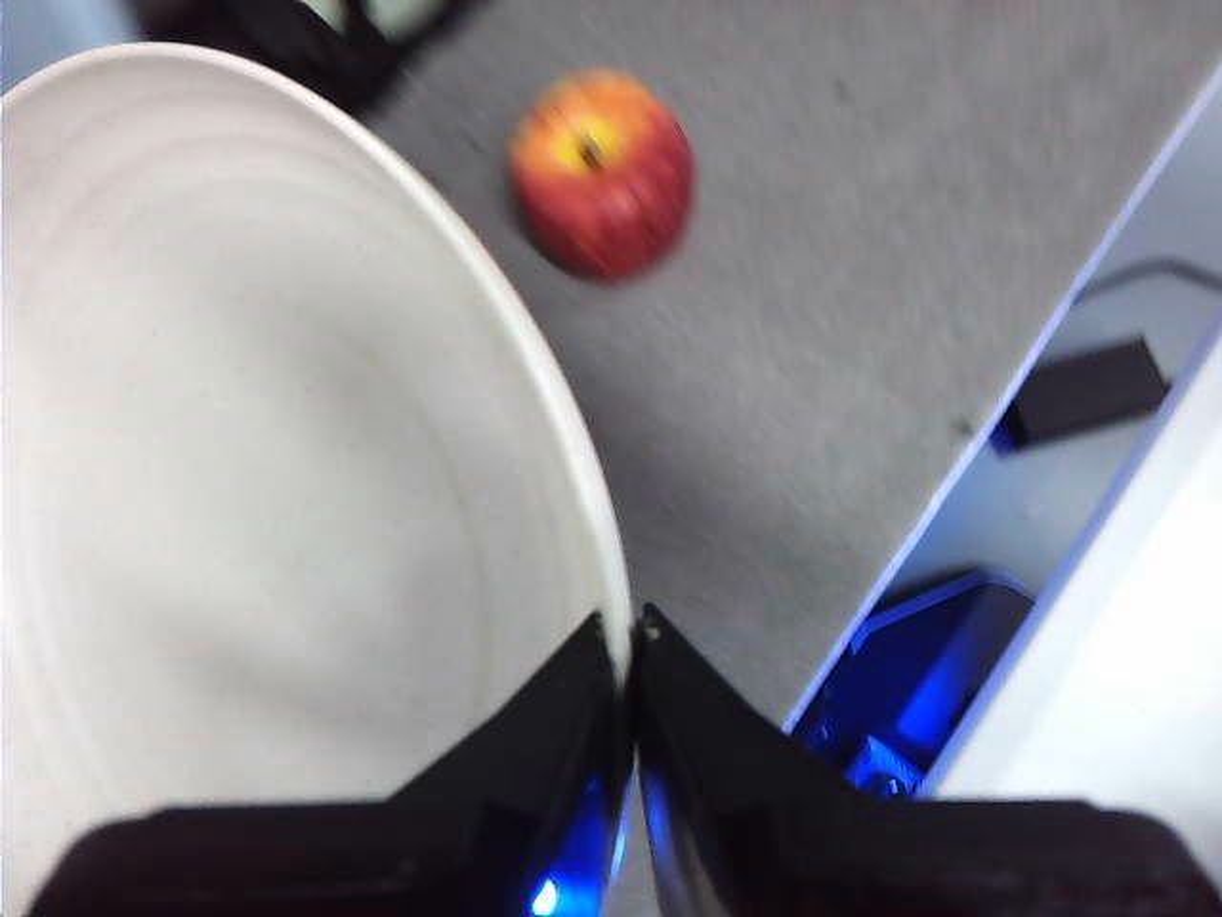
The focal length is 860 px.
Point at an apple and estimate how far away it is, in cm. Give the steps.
Pixel: (602, 174)
Edge pixels: (537, 249), (667, 107)
Span in the image = √((667 - 537)² + (249 - 107)²) = 193 px
Physical span ≈ 7.8 cm
Depth = focal length · physical span / span in the image = 860 · 7.8 / 193 = 34.8 cm
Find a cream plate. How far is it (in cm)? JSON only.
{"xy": [268, 497], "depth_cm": 18.5}
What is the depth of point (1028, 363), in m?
0.350
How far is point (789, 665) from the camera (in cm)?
32.1
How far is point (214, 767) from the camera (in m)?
0.192
